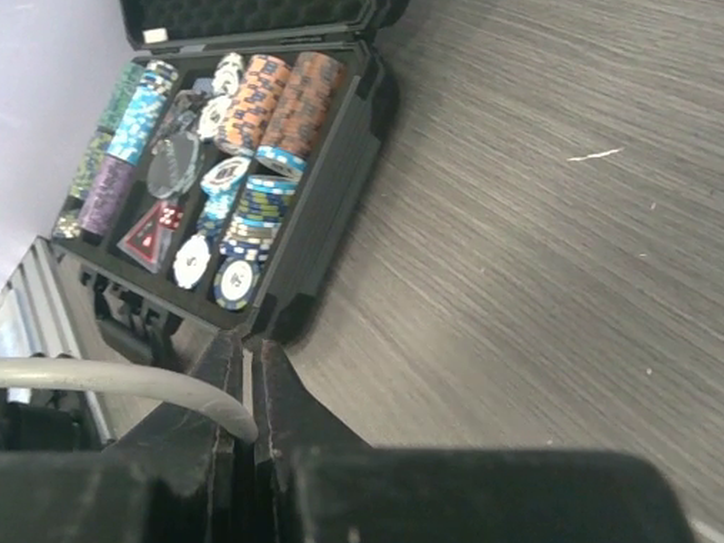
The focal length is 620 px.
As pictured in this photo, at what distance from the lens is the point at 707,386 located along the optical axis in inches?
10.92

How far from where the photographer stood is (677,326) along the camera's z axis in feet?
0.956

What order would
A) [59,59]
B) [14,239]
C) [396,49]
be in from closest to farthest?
[396,49] → [59,59] → [14,239]

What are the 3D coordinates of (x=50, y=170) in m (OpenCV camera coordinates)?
(-0.369, -0.120, 0.684)

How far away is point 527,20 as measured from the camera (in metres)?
0.395

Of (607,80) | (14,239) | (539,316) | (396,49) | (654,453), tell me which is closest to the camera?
(654,453)

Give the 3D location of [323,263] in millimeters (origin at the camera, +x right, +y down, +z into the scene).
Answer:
(-26, -5, 402)

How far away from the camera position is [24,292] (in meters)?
0.689

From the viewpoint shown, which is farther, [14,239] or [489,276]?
[14,239]

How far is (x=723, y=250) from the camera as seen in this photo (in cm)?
29.2

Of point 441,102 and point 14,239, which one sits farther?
point 14,239

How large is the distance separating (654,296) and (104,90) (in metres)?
0.603

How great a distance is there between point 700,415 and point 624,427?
0.094ft

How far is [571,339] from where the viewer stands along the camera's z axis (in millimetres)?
314

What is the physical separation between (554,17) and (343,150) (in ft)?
0.471

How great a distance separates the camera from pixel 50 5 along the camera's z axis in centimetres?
59.0

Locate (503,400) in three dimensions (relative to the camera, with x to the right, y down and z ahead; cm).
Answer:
(6.9, 6.5, 32.3)

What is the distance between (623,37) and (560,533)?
0.371 meters

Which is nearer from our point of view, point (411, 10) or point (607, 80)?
point (607, 80)

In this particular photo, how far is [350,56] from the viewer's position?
39.9 centimetres

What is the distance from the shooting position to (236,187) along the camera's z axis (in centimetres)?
42.2

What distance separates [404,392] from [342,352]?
0.173ft

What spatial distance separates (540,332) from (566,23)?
183 millimetres
